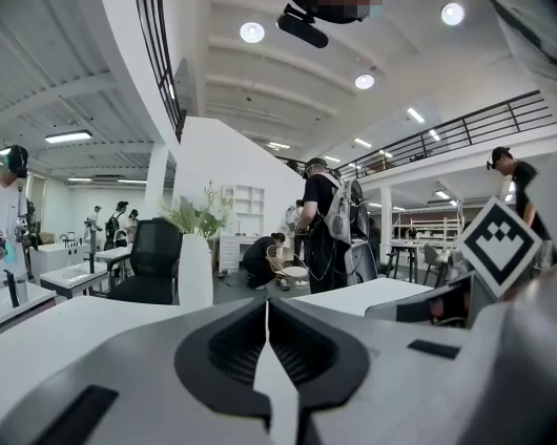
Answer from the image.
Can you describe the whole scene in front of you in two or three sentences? I see a bright, white indoor workspace with a high ceiling, round and strip lights, and a railed upper level. Several people in dark clothes and caps are around the room, one of them crouching and another wearing a backpack. Dark gripper jaws are in the foreground, with white tables, a black chair and a green plant beyond them.
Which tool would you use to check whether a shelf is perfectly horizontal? A spirit level.
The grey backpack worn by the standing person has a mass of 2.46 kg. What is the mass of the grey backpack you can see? The grey backpack has a mass of 2.46 kg.
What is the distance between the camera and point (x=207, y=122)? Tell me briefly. The range from the camera to point (x=207, y=122) is 3.47 m.
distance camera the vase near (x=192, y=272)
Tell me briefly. The distance between the lens and the vase near (x=192, y=272) is 0.29 m.
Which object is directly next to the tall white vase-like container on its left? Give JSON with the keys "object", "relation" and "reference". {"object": "black chair", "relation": "next to", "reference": "tall white vase-like container"}
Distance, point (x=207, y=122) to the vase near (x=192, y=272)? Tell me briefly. The Euclidean distance from point (x=207, y=122) to the vase near (x=192, y=272) measures 4.50 m.
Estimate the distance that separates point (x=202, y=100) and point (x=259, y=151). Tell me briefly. The estimated distance from point (x=259, y=151) to point (x=202, y=100) is 3.82 m.
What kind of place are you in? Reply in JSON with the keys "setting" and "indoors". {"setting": "large open workspace with white walls and a high ceiling", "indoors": true}
